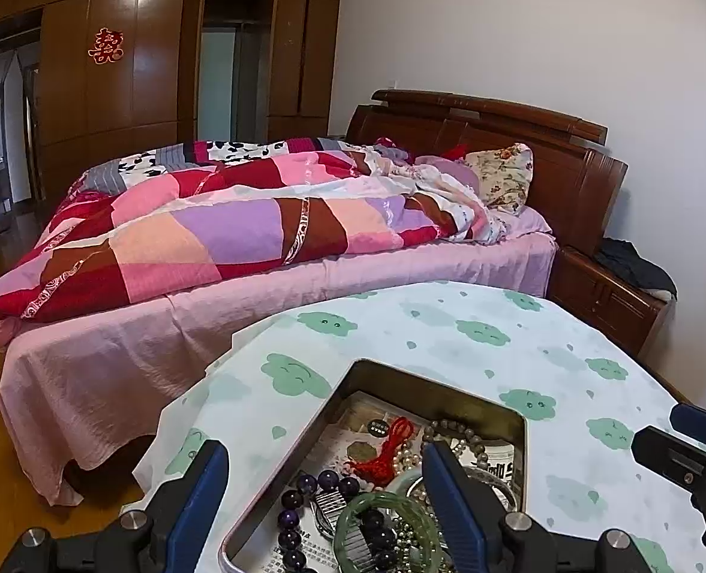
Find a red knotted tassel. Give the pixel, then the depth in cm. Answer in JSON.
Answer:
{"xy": [389, 448], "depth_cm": 25.3}

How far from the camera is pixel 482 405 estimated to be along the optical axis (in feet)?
0.879

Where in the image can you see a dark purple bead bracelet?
(287, 516)

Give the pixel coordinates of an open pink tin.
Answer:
(431,379)

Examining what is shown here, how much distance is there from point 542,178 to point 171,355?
1.694 meters

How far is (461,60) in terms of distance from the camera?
2034 mm

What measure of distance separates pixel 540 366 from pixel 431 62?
2.547 m

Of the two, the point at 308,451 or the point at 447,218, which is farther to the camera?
the point at 447,218

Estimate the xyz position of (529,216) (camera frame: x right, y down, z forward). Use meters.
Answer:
(0.796, -0.342, 1.527)

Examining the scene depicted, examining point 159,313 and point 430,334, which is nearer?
point 430,334

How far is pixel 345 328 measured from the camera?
0.400 m

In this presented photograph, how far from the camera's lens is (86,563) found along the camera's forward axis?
0.154ft

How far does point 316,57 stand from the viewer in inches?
118.62

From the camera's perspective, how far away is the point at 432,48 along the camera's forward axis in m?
2.200

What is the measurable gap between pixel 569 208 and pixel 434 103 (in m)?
1.160

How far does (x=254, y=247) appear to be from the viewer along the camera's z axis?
0.822 meters

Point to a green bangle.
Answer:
[350,516]

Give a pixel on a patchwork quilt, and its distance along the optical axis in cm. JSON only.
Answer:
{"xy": [260, 226], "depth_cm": 84.5}

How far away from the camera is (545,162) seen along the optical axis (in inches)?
60.98

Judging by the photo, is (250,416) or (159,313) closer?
(250,416)

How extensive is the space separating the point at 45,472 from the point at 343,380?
0.818 metres

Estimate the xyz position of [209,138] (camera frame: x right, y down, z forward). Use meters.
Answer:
(-1.455, -1.622, 3.472)
